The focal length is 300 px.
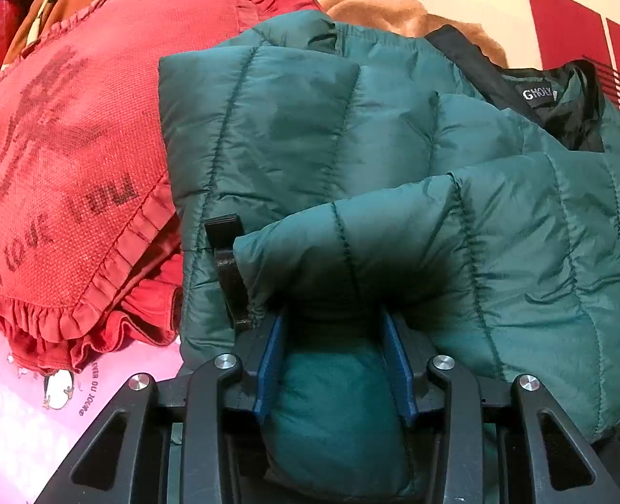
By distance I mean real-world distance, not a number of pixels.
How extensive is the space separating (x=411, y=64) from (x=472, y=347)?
164mm

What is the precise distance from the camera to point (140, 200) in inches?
5.83

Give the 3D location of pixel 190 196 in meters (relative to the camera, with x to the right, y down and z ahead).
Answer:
(-0.053, -0.024, 0.121)

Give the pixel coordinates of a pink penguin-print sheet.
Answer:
[16, 403]

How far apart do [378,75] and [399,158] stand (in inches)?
2.06

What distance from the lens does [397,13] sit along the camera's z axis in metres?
0.187

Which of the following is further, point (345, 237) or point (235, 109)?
point (235, 109)

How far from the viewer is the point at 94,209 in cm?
13.6

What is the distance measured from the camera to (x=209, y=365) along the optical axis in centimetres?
7.6

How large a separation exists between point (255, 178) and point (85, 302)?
0.430 ft

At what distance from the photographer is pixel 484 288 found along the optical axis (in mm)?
101

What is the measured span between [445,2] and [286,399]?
0.317 meters

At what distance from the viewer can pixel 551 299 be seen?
0.307 ft

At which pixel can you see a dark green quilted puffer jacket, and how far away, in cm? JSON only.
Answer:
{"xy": [431, 154], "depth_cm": 12.7}

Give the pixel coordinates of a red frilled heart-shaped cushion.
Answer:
(63,154)

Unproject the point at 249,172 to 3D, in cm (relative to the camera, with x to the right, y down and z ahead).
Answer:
(-2.5, -3.3, 11.7)

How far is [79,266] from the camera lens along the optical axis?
0.444 ft

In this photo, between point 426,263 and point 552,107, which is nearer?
point 426,263

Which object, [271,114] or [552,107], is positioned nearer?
[271,114]

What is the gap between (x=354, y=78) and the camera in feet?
0.426
